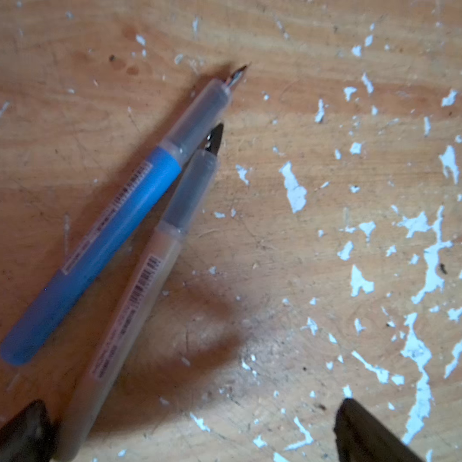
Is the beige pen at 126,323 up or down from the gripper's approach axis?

up

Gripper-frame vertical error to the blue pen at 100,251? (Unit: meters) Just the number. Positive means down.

-0.045

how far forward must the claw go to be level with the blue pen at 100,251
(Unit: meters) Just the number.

0.023

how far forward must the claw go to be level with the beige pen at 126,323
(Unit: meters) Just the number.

0.016

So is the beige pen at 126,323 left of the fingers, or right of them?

left

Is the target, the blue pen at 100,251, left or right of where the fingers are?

left

